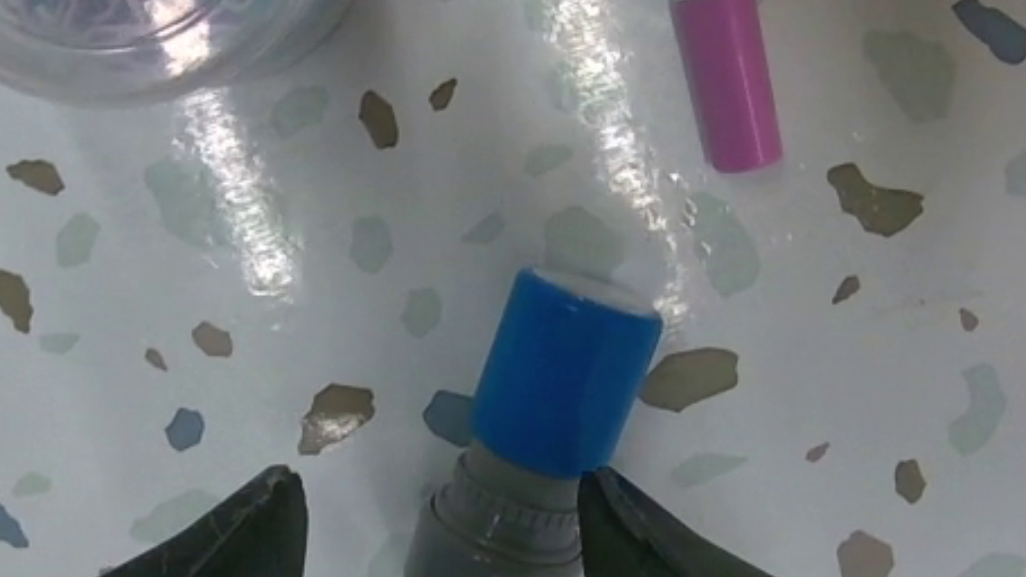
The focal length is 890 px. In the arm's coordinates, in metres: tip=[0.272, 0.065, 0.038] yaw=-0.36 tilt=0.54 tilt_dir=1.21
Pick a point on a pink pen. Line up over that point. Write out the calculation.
Pink pen: at (727, 86)
Going straight down, the gripper lands at: (439, 415)
Error right in the picture ≈ 0.049 m
Error up in the picture ≈ 0.063 m
Picture right, in the arm's axes = (cos(yaw), sin(yaw)) = (cos(-0.36), sin(-0.36)) = (0.936, -0.352)
Picture up, in the arm's axes = (-sin(yaw), cos(yaw)) = (0.352, 0.936)
Move = error right · picture right + error up · picture up = 0.049 · (0.936, -0.352) + 0.063 · (0.352, 0.936) = (0.068, 0.042) m
Target = tip + move = (0.272, 0.065) + (0.068, 0.042) = (0.340, 0.107) m
Length of the move = √(0.068² + 0.042²) = 0.080 m
Lined up before moving (within 0.02 m)? 0.080 ≥ 0.02, so no
